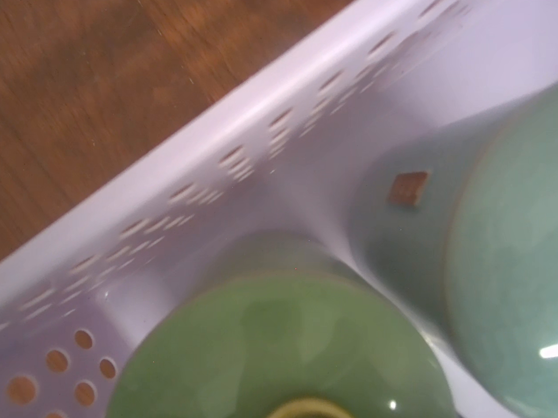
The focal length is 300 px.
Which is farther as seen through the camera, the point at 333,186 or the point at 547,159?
the point at 333,186

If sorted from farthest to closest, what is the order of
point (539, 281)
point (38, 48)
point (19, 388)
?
point (38, 48), point (19, 388), point (539, 281)

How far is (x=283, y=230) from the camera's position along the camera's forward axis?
0.469 ft

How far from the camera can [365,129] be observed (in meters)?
0.141

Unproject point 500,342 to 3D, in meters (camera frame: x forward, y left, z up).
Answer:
(0.061, -0.048, -0.027)

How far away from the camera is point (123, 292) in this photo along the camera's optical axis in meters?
0.144

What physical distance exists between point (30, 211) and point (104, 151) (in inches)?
1.72

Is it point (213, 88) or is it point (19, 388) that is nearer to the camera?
point (19, 388)

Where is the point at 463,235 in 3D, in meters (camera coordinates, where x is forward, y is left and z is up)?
(0.062, -0.039, -0.005)

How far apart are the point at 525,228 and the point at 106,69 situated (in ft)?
0.535

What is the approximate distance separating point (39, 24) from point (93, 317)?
12.4 cm

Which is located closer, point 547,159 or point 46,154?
point 547,159

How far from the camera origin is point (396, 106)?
0.141 metres

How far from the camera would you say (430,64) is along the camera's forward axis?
14.0cm

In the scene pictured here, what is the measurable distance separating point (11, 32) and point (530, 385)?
21.7cm

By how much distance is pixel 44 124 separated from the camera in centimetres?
14.0

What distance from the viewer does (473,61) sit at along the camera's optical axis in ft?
0.462

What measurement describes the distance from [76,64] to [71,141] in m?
0.032

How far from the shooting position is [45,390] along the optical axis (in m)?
0.097

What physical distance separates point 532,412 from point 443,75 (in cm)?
12.9

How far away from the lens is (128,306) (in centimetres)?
14.4

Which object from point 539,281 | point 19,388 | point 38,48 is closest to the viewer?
point 539,281

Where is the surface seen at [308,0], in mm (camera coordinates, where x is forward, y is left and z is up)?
(140, -13, 88)
